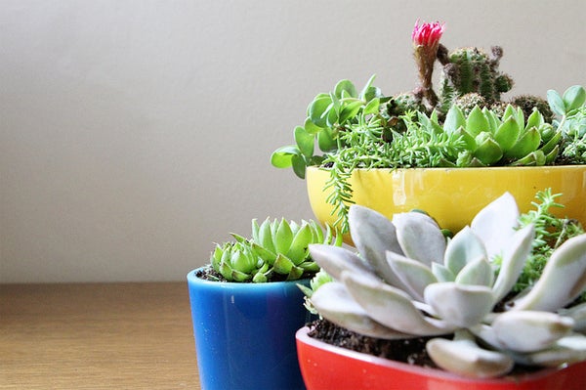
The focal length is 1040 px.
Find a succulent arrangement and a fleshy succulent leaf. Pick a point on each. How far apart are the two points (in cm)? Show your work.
Succulent arrangement: at (272, 251), depth: about 68.6 cm
Fleshy succulent leaf: at (391, 306), depth: about 49.2 cm
Gap in the image plane: about 6.2 cm
Depth gap = 68.6 - 49.2 = 19.4 cm
Distance = sqrt(gap in the image plane^2 + depth gap^2) = sqrt(6.2^2 + 19.4^2) = 20.4 cm
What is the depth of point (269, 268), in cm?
68.0
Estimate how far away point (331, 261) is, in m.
0.523
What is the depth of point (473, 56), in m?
0.753
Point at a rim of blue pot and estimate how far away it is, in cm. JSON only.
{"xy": [239, 283], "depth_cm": 64.8}
